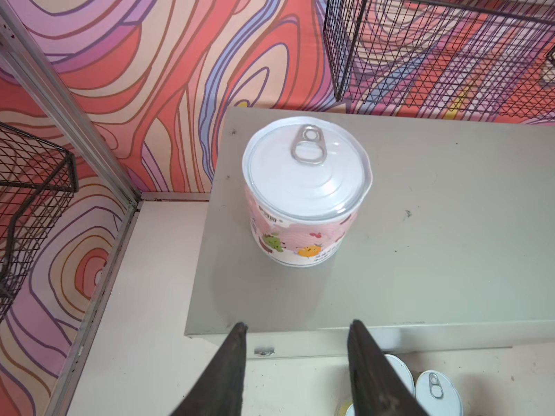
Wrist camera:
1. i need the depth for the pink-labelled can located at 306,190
Close to 12.4 cm.
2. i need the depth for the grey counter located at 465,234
Close to 18.3 cm.
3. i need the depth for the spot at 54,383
Close to 46.6 cm.
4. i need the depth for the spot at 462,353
Close to 44.2 cm.
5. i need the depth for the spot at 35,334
Close to 42.9 cm.
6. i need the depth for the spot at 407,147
Close to 23.7 cm.
